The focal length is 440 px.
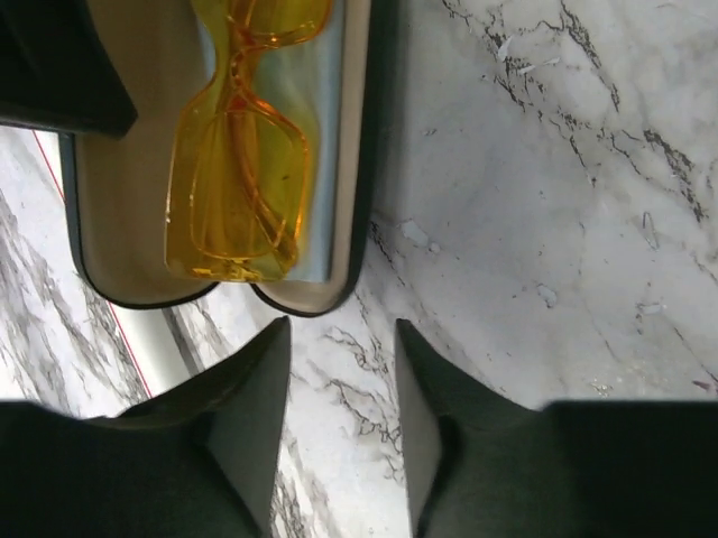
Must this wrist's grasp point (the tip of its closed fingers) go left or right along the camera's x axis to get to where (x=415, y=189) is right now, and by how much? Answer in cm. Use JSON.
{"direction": "right", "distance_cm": 2.7}

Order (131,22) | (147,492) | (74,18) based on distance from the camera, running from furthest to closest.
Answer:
(131,22) > (74,18) > (147,492)

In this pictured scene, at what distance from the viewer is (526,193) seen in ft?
0.486

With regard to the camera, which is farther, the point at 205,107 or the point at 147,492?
the point at 205,107

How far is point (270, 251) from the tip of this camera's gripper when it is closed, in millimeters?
41

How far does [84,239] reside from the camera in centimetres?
14.0

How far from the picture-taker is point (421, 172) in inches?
6.50

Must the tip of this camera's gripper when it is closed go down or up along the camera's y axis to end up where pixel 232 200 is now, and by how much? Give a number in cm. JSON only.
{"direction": "up", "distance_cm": 4.6}

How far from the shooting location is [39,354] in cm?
39.1

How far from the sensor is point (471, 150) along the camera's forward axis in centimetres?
15.4

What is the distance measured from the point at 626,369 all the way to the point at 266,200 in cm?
13.8

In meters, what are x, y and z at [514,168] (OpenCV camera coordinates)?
(0.051, -0.036, 0.148)

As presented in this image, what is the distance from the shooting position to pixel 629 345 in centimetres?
14.4

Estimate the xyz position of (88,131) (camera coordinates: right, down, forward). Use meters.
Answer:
(-0.079, -0.041, 0.125)

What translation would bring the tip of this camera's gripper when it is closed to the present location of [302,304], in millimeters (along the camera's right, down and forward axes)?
(-16, -8, 16)

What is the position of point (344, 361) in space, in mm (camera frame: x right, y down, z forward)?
(-8, 41, 209)

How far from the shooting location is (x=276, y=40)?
0.471ft

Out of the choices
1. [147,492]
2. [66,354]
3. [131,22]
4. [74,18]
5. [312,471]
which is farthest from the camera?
[66,354]

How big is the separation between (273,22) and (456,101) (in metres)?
0.066

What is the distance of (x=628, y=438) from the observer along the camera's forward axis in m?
0.032

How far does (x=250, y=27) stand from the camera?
0.463ft

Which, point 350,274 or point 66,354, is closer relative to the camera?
point 350,274

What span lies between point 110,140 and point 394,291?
11.6 cm

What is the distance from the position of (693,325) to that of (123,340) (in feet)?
1.061

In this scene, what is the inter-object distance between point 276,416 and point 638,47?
0.473 feet

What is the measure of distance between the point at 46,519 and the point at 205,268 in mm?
129

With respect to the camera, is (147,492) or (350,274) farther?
(350,274)
